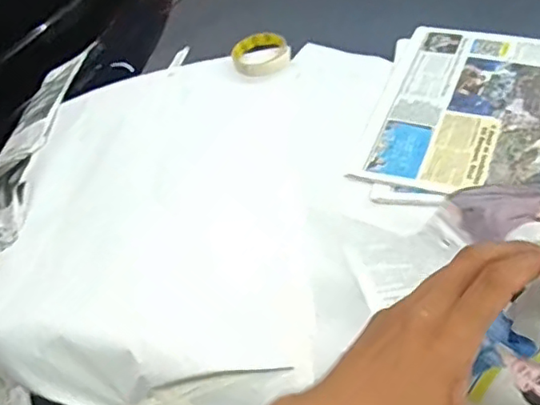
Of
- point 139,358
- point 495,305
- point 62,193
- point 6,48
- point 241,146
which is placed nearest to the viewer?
point 495,305

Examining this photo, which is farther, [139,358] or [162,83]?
[162,83]

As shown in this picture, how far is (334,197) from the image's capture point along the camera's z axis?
69.9cm

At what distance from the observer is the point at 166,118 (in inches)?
34.35

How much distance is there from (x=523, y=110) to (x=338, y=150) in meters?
0.241

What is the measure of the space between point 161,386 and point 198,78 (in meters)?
0.487

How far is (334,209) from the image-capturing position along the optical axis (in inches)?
26.95

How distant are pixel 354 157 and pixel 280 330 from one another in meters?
0.240

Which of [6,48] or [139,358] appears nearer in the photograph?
[139,358]

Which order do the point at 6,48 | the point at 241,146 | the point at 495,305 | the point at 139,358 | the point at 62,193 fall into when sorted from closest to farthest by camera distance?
the point at 495,305 → the point at 139,358 → the point at 241,146 → the point at 62,193 → the point at 6,48

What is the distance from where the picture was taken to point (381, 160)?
0.715 metres

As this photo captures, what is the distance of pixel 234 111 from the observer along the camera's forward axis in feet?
2.789

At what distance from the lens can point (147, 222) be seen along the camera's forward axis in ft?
2.491

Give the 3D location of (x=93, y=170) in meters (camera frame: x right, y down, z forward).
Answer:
(-0.251, -0.045, 0.881)

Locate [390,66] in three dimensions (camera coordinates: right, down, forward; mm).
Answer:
(171, -194, 832)

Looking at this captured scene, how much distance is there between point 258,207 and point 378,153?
0.532 ft

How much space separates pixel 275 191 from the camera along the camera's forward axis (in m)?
0.733

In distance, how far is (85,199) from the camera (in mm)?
848

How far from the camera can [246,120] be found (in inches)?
32.65

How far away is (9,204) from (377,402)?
0.763m

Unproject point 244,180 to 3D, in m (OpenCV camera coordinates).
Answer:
(-0.031, -0.028, 0.755)

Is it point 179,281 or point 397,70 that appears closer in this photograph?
point 179,281

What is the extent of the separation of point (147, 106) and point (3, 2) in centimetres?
139.2
